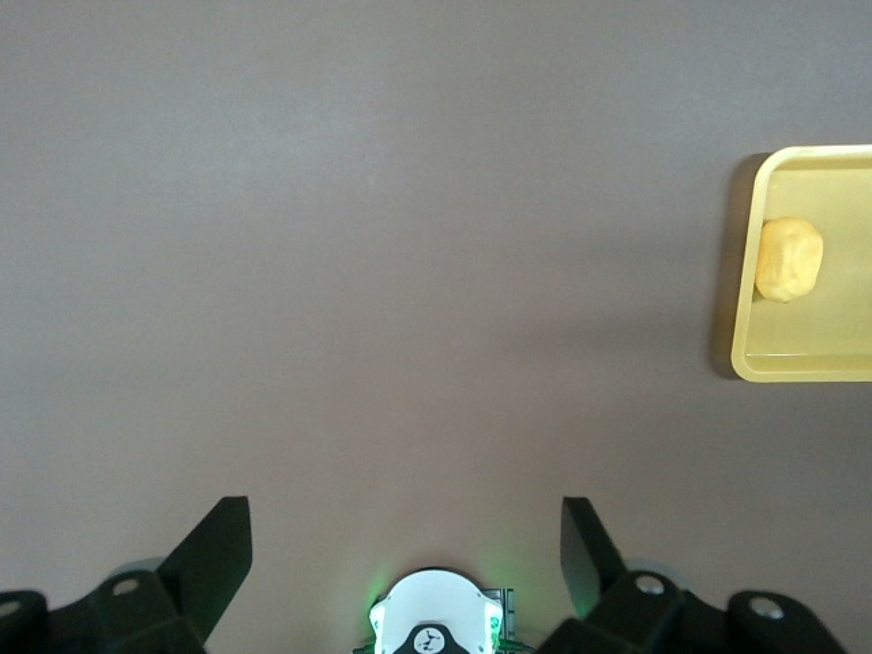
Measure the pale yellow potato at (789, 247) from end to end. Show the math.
True span ≈ 8.9 cm
Edge pixels: (789, 218), (789, 300)
Apparent span = 300 − 218 = 82 px
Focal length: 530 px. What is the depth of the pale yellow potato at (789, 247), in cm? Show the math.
Distance from the camera = focal length × true span ÷ apparent span = 530 × 8.9 ÷ 82 = 57.5 cm
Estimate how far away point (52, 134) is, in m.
0.602
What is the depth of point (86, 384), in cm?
68.4
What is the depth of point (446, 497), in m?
0.696
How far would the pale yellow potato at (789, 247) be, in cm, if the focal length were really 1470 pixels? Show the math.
Distance from the camera = focal length × true span ÷ apparent span = 1470 × 8.9 ÷ 82 = 159.5 cm
